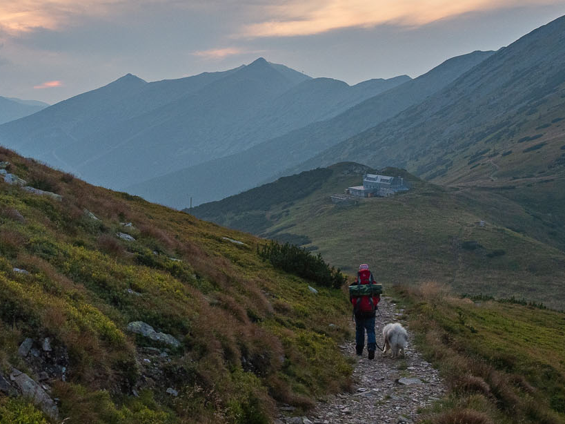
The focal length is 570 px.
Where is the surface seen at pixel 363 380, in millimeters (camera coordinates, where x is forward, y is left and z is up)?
(19472, -2544, -5642)

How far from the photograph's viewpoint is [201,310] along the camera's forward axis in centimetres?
1724

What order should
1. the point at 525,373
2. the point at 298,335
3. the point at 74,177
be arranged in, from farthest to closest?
the point at 74,177
the point at 525,373
the point at 298,335

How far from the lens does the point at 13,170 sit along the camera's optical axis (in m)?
26.5

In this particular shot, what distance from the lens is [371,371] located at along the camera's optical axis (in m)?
20.6

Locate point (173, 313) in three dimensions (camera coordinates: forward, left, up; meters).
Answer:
(15.58, 3.07, -2.84)

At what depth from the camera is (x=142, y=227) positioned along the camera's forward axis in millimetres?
26512

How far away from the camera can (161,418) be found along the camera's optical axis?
1093cm

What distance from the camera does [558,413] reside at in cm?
2440

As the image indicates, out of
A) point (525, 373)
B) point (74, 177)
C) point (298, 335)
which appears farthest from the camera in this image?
point (74, 177)

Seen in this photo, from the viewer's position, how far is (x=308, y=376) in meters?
17.6

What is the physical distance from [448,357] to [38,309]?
15383mm

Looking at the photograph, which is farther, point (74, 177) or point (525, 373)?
point (74, 177)

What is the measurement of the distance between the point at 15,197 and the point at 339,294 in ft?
64.5

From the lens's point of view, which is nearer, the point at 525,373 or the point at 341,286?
the point at 525,373

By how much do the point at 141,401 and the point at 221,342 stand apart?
182 inches

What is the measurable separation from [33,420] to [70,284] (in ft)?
19.8

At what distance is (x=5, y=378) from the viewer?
8.99 meters

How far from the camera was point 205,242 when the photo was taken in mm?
35967

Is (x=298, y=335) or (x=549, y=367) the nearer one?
(x=298, y=335)

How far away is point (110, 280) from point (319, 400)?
6954mm

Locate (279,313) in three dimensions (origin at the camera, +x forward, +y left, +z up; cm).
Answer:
(2442, 25, -436)

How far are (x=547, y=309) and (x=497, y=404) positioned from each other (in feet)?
134
